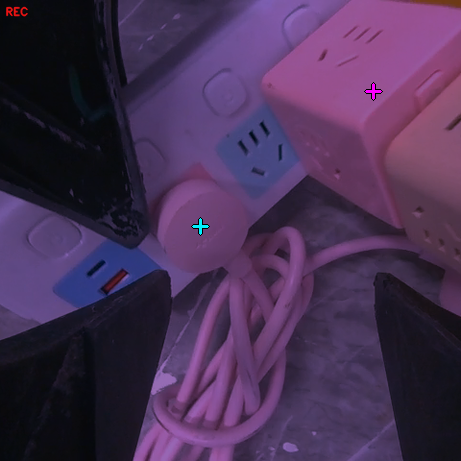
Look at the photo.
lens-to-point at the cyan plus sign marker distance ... 16 cm
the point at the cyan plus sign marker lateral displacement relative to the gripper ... 3 cm left
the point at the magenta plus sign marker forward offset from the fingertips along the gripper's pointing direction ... 3 cm
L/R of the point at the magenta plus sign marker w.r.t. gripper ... right
